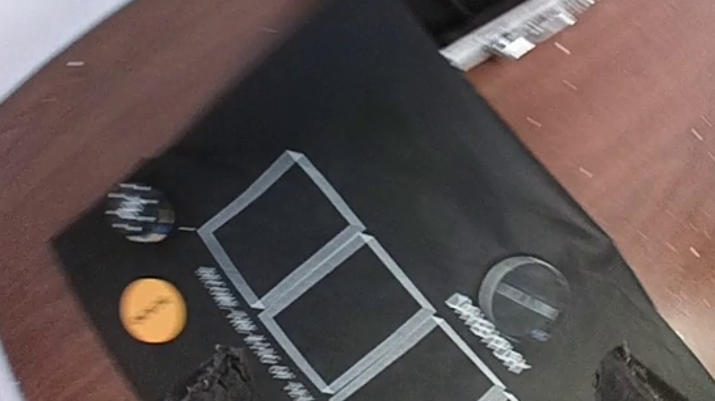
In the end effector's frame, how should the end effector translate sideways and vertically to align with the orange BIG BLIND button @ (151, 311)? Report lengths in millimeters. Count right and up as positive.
-203, -135
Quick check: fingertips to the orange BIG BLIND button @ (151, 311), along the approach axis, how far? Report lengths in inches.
5.3
